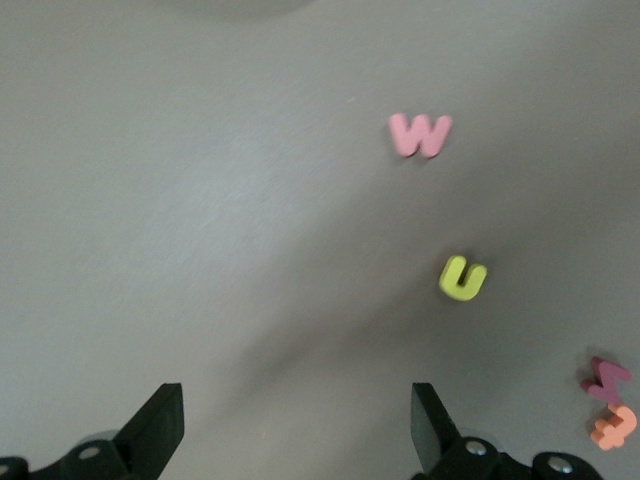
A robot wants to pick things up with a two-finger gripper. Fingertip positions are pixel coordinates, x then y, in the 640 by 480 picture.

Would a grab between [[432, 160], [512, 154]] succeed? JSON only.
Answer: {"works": false, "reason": "finger_hits_object"}

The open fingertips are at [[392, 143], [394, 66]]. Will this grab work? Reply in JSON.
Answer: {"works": false, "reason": "finger_hits_object"}

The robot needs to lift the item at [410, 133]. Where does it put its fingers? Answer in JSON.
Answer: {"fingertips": [[416, 175], [418, 98]]}

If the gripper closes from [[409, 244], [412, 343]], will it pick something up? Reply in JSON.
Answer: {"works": false, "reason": "misses"}

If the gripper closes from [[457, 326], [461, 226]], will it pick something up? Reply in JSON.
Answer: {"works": true}

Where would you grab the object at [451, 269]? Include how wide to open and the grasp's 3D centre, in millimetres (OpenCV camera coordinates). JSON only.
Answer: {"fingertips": [[426, 264], [492, 291]], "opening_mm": 45, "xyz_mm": [84, 21, 238]}

